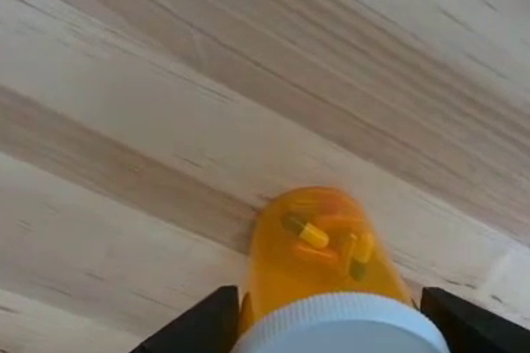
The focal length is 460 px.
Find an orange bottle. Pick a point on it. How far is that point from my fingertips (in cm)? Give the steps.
Where the fingertips would meet: pixel (339, 304), depth ≈ 10.9 cm
Orange bottle: pixel (324, 341), depth ≈ 7.8 cm
Ahead = object depth - fingertip depth = 7.8 - 10.9 = -3.1 cm
Right of the fingertips ≈ -0.6 cm
Down from the fingertips ≈ 0.1 cm
Total distance = sqrt(ahead^2 + right^2 + down^2) = sqrt((-3.1)^2 + (-0.6)^2 + 0.1^2) = 3.2 cm
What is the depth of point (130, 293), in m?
0.148
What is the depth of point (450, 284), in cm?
15.8
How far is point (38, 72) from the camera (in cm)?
11.6
